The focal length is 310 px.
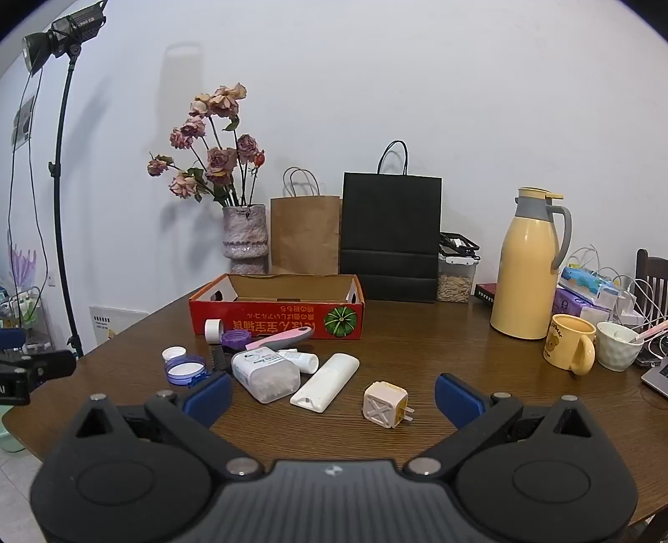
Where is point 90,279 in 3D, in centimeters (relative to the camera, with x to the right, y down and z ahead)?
(-112.6, -10.4, 110.0)

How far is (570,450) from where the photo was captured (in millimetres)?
50

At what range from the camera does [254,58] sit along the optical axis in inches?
29.58

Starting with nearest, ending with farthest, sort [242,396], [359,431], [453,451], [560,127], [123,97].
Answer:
[453,451] → [359,431] → [242,396] → [560,127] → [123,97]

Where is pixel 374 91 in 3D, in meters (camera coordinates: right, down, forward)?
(0.114, -0.614, 0.749)

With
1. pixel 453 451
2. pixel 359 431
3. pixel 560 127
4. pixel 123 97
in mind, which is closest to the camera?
pixel 453 451

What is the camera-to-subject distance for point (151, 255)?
1014 millimetres

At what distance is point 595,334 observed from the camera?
452 millimetres

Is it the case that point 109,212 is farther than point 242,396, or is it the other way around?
point 109,212

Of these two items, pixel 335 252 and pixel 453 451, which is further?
pixel 335 252

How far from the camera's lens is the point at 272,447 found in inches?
11.86

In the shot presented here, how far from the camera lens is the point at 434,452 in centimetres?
6.1

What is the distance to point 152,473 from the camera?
46 millimetres

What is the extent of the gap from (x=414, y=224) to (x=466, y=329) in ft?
0.96

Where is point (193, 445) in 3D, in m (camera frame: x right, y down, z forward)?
(-0.032, 0.033, 0.060)

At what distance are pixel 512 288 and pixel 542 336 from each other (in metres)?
0.13

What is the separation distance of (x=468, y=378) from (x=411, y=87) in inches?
31.45

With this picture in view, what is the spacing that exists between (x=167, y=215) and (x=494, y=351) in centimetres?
106.8

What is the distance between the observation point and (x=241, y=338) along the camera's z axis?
0.51 m

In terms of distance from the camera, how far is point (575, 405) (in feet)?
0.23

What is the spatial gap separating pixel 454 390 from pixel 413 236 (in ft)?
2.26

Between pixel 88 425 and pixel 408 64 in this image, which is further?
pixel 408 64

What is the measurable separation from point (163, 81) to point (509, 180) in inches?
49.06
